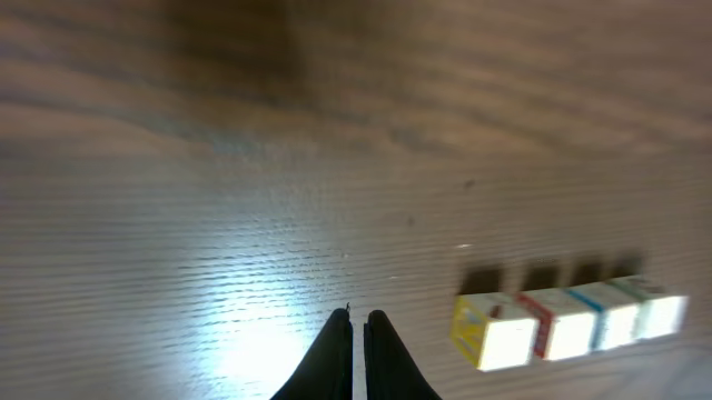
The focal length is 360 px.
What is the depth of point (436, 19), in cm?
16.6
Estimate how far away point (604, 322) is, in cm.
21.3
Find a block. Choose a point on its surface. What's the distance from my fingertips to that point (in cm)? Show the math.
Where the fingertips would meet: at (354, 328), depth ≈ 9.5 cm
Block: at (493, 332), depth ≈ 18.4 cm
Forward = object depth − fingertip depth = 18.4 − 9.5 = 8.9 cm
Right of the fingertips ≈ 7.0 cm
Down from the fingertips ≈ 3.4 cm
Straight-line distance = √(forward² + right² + down²) = √(8.9² + 7.0² + 3.4²) = 11.8 cm
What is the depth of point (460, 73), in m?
0.177
